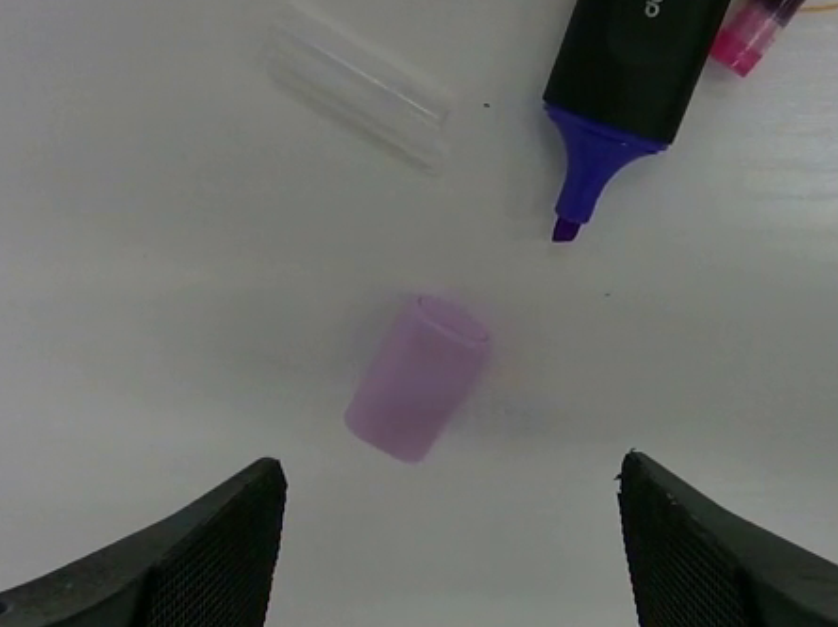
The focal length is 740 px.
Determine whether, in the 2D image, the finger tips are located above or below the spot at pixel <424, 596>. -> above
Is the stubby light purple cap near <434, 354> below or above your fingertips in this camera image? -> above
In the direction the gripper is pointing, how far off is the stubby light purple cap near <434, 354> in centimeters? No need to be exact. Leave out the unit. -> 3
